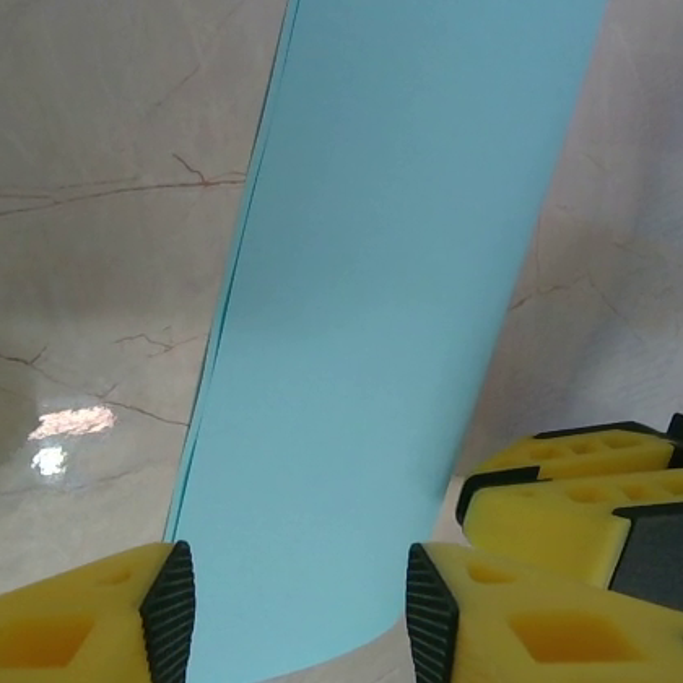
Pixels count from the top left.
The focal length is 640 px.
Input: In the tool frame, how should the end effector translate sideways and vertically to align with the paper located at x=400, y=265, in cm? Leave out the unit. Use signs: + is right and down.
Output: 2.5, -2.1
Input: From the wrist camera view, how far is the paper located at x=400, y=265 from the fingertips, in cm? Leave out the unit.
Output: 8.0
